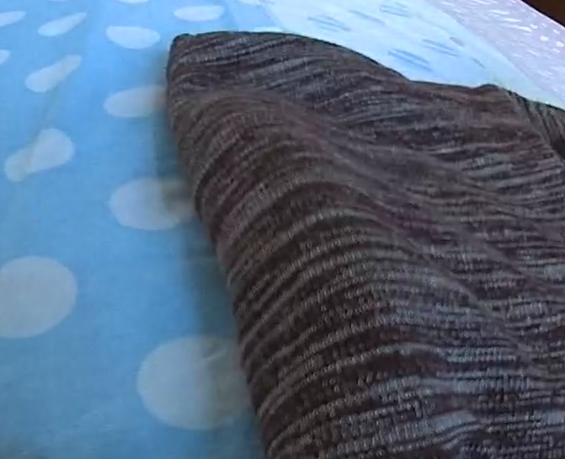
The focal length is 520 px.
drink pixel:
not found
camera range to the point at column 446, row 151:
20.3 centimeters
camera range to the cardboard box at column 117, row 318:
not visible
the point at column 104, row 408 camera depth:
11.7 centimeters
